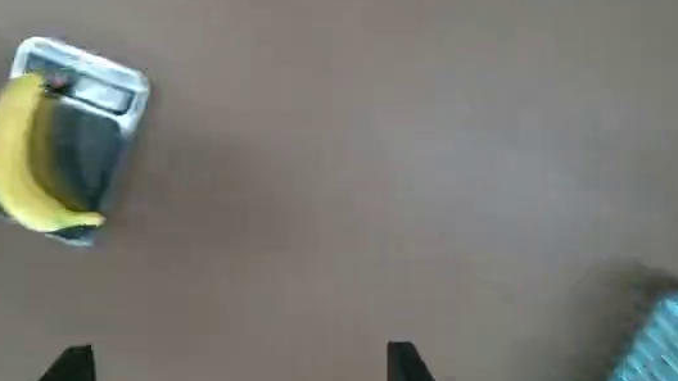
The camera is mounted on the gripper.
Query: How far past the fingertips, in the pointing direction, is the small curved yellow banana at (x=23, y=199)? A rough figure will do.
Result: I'd say 35 centimetres.
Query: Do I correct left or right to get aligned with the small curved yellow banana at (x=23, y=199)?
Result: I'm going with left.
